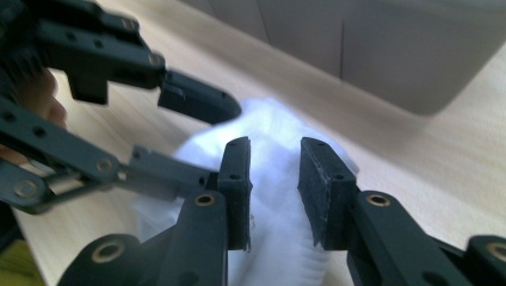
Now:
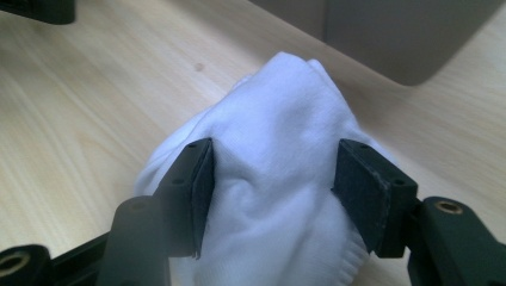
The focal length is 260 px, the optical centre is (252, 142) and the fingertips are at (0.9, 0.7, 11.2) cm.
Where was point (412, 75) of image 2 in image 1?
[425, 106]
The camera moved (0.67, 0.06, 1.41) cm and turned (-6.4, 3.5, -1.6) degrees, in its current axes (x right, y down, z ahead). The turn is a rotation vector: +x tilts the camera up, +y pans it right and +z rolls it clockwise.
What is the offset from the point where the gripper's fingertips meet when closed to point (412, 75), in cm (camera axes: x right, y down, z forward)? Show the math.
Match in image 1: (425, 106)
Lens distortion: small
Without the rotation = (425, 106) rotated by (6.4, -3.5, 1.6) degrees = (407, 82)
Disparity in y = 82 - 75 = 7 px, too small to triangulate
Estimated depth ≈ 12.0 cm
Right of the camera = (x - centre x) · depth / focal length = (412 - 252) · 12.0 / 260 = 7.4 cm
Down from the camera = (y - centre y) · depth / focal length = (75 - 142) · 12.0 / 260 = -3.1 cm
From the fingertips = (right, down, depth) - fingertips = (7.4, -3.1, 12.0) - (0.9, 0.7, 11.2) = (6.5, -3.8, 0.8) cm
Is that point where the fingertips would close? no
